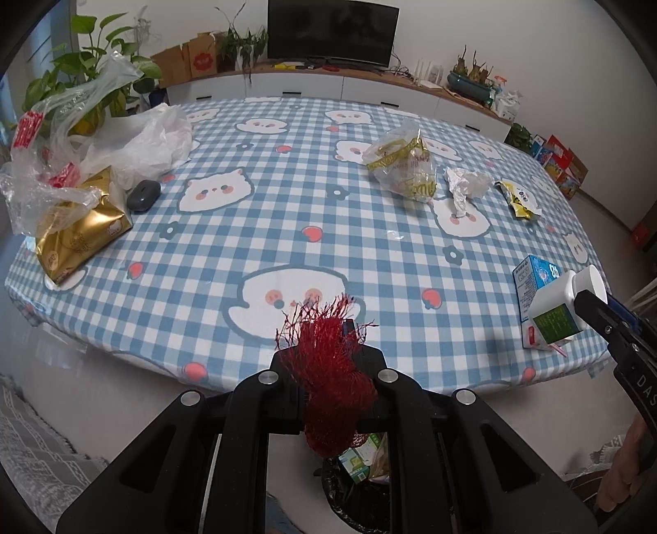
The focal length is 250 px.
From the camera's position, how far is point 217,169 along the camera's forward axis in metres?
0.329

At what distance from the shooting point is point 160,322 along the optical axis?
20.2 centimetres

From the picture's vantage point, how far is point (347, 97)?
1203mm

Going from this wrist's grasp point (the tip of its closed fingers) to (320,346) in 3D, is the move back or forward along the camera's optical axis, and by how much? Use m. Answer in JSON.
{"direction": "back", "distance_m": 0.049}

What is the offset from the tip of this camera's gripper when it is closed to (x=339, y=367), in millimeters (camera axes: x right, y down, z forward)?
(4, -3, -53)

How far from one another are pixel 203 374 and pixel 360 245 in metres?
0.203

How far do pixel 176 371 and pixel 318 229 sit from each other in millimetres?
208

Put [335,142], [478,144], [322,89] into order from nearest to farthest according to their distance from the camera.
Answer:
[335,142] → [478,144] → [322,89]

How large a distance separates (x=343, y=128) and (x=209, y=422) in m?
0.482

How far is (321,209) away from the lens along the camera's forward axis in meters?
0.295

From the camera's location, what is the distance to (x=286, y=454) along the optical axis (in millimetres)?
492

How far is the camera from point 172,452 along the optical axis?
43 mm

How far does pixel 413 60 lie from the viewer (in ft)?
3.611

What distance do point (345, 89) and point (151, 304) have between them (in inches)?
56.98

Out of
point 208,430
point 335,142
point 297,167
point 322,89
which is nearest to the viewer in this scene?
point 208,430

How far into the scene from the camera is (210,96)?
117.6 cm

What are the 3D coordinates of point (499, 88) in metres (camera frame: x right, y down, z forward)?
(1.116, -1.164, 1.009)

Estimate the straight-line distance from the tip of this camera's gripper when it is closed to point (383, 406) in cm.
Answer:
6.3

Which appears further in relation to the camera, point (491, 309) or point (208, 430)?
point (491, 309)

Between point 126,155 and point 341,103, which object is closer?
point 126,155

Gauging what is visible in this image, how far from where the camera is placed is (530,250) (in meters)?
0.301

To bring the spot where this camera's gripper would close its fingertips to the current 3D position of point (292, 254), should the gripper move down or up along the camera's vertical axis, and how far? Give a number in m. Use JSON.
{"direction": "up", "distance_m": 0.050}

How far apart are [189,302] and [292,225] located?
0.453ft

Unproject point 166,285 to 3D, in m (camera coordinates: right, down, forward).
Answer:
(-0.166, 0.016, 0.224)

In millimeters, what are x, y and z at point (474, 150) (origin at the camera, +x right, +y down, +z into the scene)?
(336, -270, 455)

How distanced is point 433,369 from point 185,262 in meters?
0.270

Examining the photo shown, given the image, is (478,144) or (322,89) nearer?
(478,144)
